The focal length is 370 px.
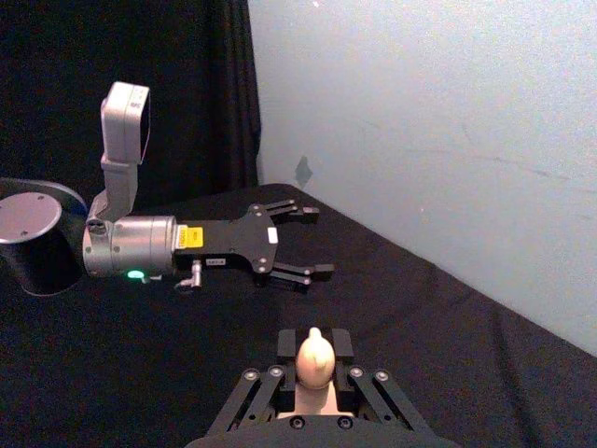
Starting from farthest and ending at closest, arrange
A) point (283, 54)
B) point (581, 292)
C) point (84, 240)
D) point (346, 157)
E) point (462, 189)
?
point (283, 54) → point (346, 157) → point (462, 189) → point (581, 292) → point (84, 240)

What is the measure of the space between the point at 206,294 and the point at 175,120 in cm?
56.7

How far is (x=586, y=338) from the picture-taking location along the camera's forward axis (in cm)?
40.5

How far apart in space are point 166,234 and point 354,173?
0.429 metres

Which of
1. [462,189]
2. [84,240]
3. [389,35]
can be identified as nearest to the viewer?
[84,240]

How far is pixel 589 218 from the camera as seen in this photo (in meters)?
0.375

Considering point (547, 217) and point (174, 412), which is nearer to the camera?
point (174, 412)

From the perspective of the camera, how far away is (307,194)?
2.743 feet

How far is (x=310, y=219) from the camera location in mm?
403

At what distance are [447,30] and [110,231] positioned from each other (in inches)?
17.81

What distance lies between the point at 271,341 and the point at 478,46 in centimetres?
42.2

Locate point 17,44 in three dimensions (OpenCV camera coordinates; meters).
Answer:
(-0.542, -0.350, 0.708)

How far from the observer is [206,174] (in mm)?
1002

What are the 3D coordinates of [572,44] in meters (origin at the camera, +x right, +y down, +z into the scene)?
(0.267, -0.174, 0.352)

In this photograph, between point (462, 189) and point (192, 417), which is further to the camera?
point (462, 189)

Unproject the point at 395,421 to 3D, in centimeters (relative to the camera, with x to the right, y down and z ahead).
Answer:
(3.1, 6.2, 11.4)

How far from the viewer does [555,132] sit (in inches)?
15.05

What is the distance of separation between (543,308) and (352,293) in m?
0.231

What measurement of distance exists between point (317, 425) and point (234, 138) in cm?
90.9

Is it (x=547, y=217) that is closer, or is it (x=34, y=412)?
(x=34, y=412)

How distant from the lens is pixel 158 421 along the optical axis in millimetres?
332

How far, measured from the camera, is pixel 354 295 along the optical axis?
502 mm

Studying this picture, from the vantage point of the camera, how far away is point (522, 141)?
0.413 metres
